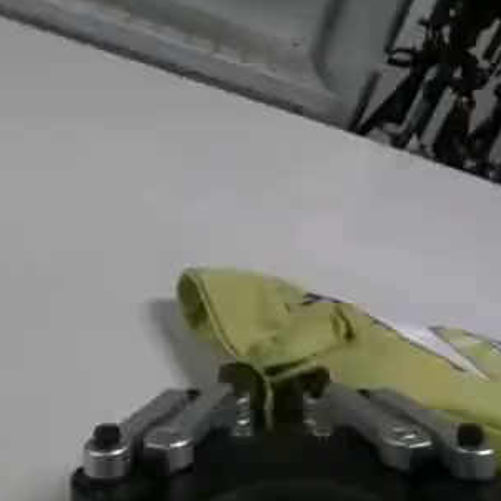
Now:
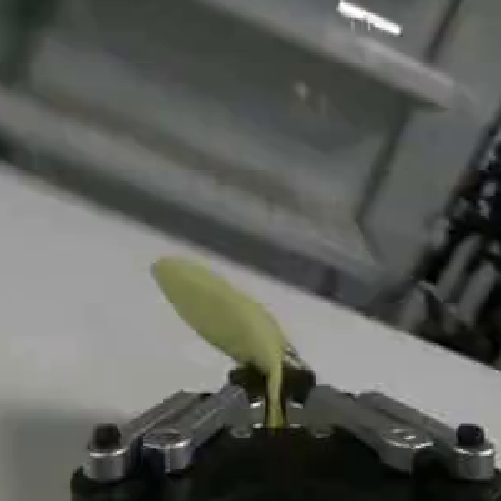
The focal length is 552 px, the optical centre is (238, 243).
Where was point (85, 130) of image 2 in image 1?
out of view
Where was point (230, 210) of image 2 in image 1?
[170, 47]
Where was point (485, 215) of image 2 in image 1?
[446, 41]
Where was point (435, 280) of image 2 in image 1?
[398, 118]
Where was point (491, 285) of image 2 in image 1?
[449, 108]
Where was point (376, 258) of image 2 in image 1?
[331, 91]
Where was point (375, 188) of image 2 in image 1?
[331, 23]
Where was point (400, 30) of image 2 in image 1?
out of view
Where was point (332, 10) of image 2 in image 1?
out of view
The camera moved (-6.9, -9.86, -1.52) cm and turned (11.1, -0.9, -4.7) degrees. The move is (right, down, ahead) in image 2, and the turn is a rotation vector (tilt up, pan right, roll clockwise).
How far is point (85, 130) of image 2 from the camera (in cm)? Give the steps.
Match in image 1: out of view, so can't triangulate
Depth ≈ 110.7 cm
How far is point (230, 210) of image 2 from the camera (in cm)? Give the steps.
Match in image 1: (170, 47)
Lens distortion: small
Without the rotation = (170, 47) rotated by (-11.1, 0.9, 4.7) degrees = (193, 157)
Shift in y = 157 − 210 = -53 px
Pixels from centre = 157 − 243 = -86 px
Depth = (focal length × move down − pixels from centre × move ahead) ÷ shift = (552 × (-9.86) − (-86) × (-1.52)) ÷ (-53) = (-5442.72 − 130.72) ÷ (-53) = -5573.44 ÷ (-53) = 105.2 cm
